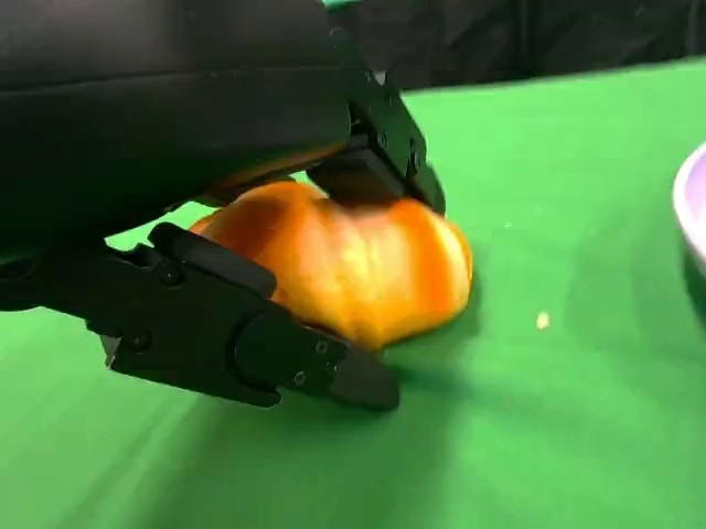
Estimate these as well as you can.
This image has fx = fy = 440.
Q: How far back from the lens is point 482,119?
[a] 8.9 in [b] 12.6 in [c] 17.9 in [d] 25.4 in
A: b
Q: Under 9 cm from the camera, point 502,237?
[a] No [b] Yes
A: a
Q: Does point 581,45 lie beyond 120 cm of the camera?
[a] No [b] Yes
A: a
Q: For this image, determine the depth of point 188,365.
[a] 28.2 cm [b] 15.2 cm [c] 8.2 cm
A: c
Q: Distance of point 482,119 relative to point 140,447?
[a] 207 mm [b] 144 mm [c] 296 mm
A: c
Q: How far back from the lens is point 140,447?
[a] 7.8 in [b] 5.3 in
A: b
